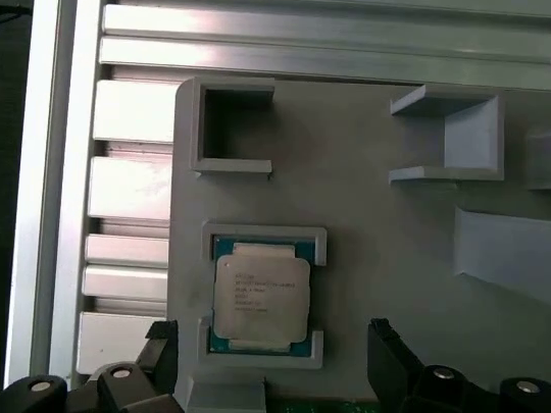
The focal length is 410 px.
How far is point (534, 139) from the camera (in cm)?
19.7
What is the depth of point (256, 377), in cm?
19.6
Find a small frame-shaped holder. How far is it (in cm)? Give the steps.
Location: (470, 112)
Endpoints: (446, 86), (446, 179)
Size in the image = 179 - 86 = 93 px
Physical size ≈ 3.8 cm
Distance = focal length · physical size / size in the image = 410 · 3.8 / 93 = 16.8 cm
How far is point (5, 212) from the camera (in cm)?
104.5
